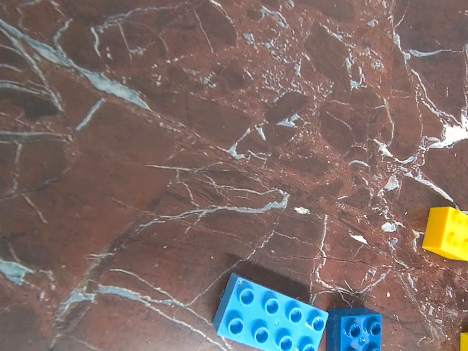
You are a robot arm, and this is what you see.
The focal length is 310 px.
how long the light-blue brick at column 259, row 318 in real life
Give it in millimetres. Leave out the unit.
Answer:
66
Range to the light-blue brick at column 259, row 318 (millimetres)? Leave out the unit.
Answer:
176
